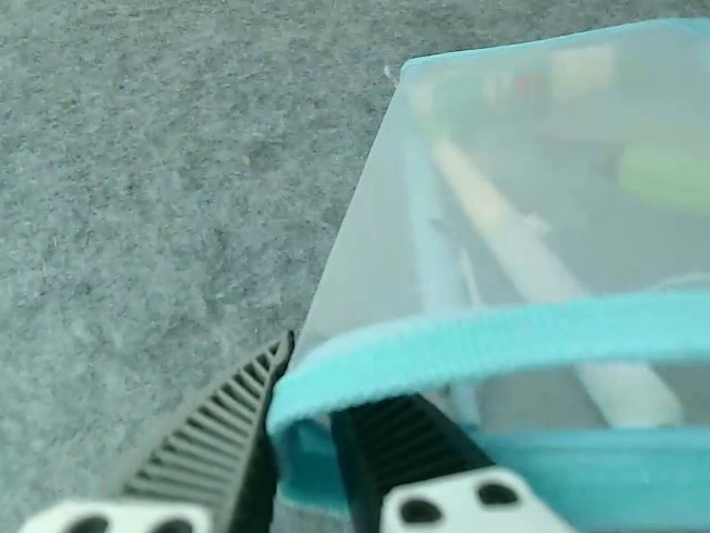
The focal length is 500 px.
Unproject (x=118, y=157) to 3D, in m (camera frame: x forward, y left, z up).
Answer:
(0.235, 0.110, 0.052)

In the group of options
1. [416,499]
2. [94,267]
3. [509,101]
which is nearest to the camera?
[416,499]

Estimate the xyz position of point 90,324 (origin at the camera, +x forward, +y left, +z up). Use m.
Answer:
(0.202, 0.106, -0.022)

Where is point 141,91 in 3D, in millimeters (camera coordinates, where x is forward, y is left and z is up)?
(251, 106, 89)

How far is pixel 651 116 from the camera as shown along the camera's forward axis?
0.24 meters

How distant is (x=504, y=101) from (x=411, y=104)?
0.144 ft

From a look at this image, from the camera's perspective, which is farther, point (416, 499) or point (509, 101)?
point (509, 101)

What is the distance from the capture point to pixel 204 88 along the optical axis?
25.2 centimetres

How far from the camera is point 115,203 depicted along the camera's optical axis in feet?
0.74

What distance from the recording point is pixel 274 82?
253 millimetres

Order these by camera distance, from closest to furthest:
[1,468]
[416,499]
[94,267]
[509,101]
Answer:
[416,499], [1,468], [94,267], [509,101]

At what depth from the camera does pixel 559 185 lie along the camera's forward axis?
21.6cm

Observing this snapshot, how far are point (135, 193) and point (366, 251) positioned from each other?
110 millimetres

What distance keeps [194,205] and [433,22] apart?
0.523 feet

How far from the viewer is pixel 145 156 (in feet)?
0.77

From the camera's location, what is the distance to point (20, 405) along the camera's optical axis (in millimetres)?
189

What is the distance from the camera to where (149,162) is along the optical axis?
0.23m

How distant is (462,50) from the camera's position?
25.9 centimetres

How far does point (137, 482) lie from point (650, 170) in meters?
0.23

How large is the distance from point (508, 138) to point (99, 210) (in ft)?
0.61

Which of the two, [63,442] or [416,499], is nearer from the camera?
[416,499]

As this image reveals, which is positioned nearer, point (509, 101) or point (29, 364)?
point (29, 364)

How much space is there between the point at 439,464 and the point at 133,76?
0.25m
